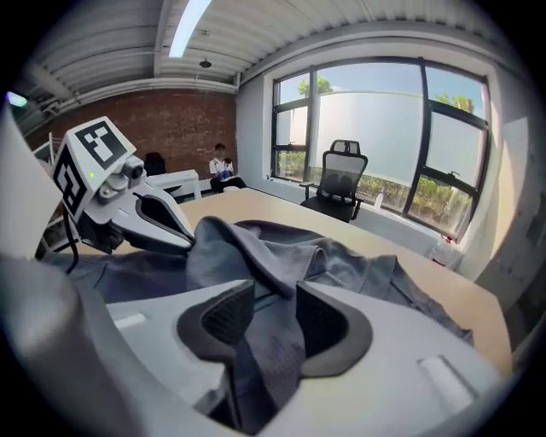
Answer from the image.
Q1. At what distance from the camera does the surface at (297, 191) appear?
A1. 221.7 centimeters

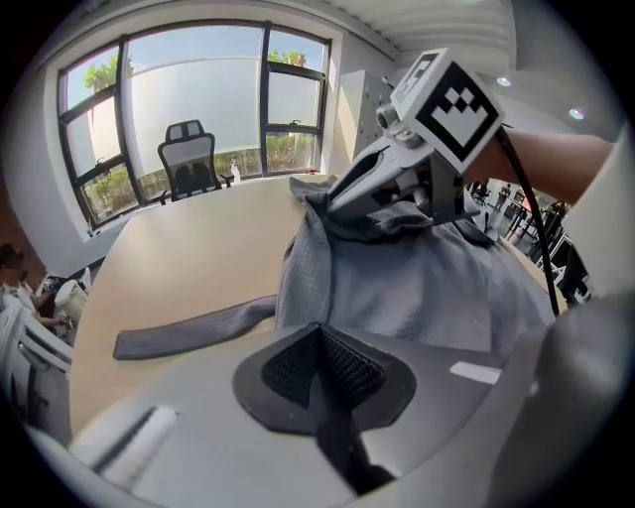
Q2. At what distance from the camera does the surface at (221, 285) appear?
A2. 13.7 centimeters

